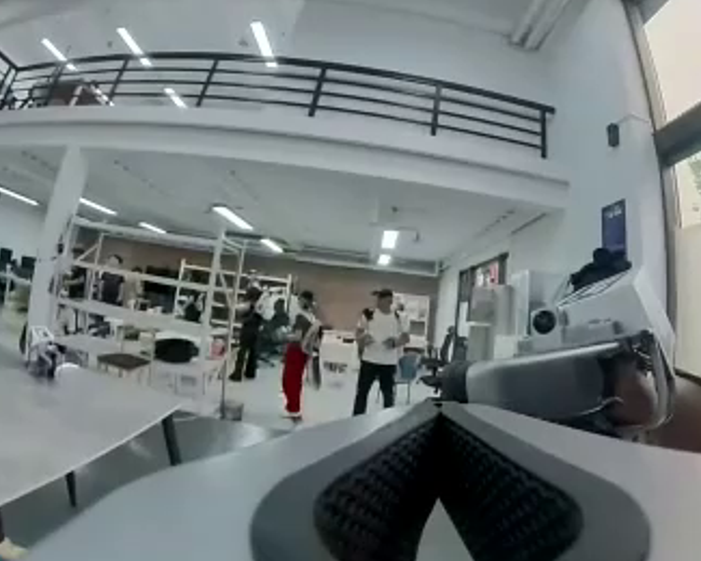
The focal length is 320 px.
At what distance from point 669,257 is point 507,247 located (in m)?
2.457

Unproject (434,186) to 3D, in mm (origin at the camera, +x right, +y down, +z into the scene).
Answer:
(746, -855, 2806)

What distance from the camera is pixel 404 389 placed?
487.3cm

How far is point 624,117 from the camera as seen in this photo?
5.862 feet

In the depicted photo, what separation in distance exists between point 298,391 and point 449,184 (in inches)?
112.66

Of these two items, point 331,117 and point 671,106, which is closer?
point 671,106

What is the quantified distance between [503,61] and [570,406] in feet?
14.366

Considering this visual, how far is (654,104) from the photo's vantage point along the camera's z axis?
1663mm

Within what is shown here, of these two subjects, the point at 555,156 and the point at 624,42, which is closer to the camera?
the point at 624,42

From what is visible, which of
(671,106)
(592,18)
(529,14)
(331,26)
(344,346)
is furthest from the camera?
(344,346)

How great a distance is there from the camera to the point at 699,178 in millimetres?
1361

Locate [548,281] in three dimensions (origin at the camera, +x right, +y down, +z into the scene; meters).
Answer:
(1.854, 0.044, 2.703)

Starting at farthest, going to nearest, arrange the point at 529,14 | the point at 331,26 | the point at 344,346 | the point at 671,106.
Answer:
the point at 344,346 → the point at 331,26 → the point at 529,14 → the point at 671,106

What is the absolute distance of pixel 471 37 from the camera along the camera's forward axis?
3.202m

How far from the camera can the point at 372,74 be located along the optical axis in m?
3.107

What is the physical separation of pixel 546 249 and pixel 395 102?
2264 mm

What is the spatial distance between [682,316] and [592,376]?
2.522 m

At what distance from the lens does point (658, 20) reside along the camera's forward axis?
1509mm

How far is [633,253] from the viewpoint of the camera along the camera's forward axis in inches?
68.23

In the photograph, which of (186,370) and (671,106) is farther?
(186,370)

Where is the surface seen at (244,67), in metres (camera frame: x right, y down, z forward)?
(-1.299, -2.334, 3.287)

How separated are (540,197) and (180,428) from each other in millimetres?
3806

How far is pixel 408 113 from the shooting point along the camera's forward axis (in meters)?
3.081
